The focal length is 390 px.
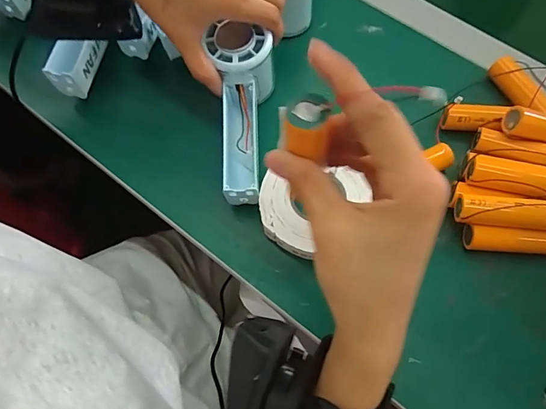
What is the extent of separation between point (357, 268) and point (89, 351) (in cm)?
16.5

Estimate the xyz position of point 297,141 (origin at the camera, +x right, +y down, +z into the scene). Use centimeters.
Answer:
(1.2, -2.8, 18.5)

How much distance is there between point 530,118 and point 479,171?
0.215ft

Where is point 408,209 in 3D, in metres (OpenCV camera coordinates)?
(0.057, 0.002, 0.161)

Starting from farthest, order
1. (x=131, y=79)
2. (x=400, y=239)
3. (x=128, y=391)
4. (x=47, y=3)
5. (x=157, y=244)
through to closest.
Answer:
(x=157, y=244) > (x=131, y=79) > (x=47, y=3) > (x=128, y=391) > (x=400, y=239)

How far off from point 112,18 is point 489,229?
0.316 metres

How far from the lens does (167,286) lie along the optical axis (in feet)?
1.434

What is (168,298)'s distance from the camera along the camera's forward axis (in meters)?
0.425

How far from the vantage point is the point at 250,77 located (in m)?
0.325

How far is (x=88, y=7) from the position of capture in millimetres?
289

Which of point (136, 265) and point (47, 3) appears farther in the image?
point (136, 265)

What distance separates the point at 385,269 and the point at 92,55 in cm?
33.1

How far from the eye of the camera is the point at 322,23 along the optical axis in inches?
15.96

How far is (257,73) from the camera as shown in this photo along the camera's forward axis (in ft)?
1.073

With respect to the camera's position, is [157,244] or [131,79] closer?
[131,79]

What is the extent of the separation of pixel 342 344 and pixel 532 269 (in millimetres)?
200

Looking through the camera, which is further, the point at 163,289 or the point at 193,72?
the point at 163,289

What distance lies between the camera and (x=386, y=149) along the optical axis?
0.540 ft

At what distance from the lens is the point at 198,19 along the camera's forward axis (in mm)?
285

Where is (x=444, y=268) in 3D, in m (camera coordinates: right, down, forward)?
(0.136, 0.051, 0.296)

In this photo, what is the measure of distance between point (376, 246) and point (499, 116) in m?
0.234

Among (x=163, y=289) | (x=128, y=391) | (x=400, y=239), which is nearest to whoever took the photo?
(x=400, y=239)

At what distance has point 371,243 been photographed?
16.5 cm
